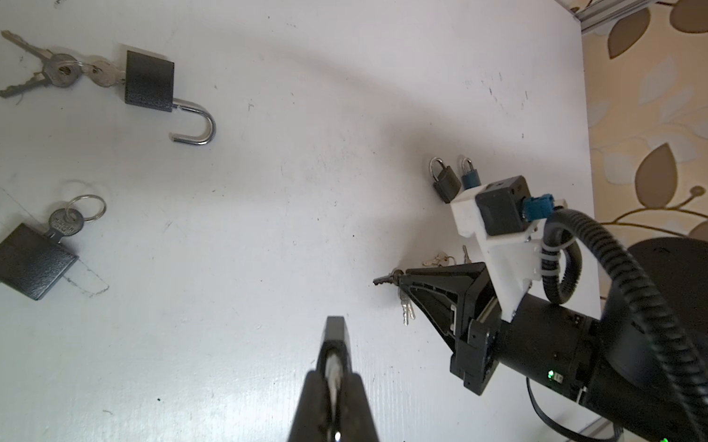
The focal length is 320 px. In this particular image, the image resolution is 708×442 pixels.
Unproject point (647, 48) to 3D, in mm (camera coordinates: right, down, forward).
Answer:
(560, -311, 628)

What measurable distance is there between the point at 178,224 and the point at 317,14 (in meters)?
0.224

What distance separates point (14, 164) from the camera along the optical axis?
6.71 inches

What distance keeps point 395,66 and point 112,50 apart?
26.4 centimetres

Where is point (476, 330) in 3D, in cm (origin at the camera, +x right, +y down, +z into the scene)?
(8.6, 7.3, 23.2)

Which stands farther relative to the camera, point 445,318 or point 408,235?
point 408,235

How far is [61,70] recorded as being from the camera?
182 millimetres

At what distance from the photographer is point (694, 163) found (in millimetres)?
576

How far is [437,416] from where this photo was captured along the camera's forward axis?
1.168ft

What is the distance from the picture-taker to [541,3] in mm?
566

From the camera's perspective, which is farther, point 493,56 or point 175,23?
point 493,56

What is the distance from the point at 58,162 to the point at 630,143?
86.5 centimetres

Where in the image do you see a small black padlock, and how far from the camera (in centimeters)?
[335,331], 12.0 centimeters

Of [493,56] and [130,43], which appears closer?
[130,43]

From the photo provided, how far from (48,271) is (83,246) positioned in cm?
2.2

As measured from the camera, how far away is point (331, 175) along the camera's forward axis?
0.964 feet

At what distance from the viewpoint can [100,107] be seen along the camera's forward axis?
0.195 meters

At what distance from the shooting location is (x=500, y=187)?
8.65 inches

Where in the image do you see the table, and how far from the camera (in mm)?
[276, 151], 264 mm
